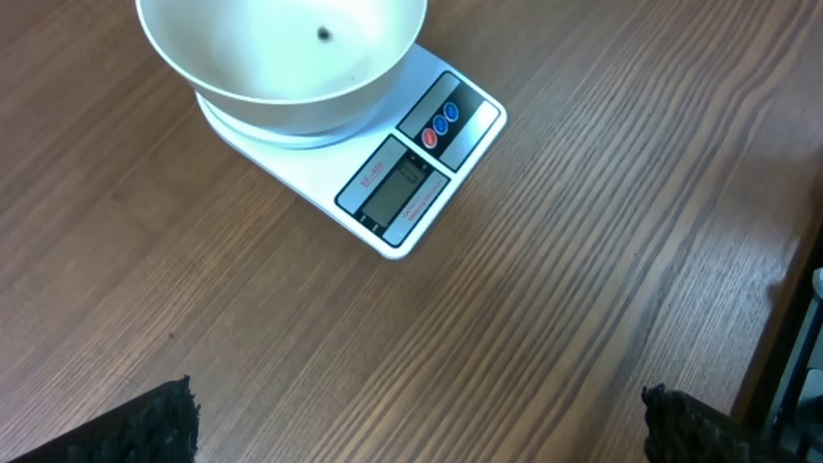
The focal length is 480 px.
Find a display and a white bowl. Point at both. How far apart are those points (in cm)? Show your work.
Display: at (381, 207), depth ≈ 33.4 cm
White bowl: at (286, 42), depth ≈ 34.4 cm
Gap in the image plane ≈ 13.8 cm
Depth gap = 34.4 - 33.4 = 1.0 cm
Straight-line distance = √(gap in the image plane² + depth gap²) = √(13.8² + 1.0²) = 13.8 cm
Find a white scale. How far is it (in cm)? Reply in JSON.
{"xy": [378, 171], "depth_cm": 34.0}
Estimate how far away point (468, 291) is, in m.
0.344
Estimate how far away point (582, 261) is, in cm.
36.2
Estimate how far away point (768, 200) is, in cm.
40.2
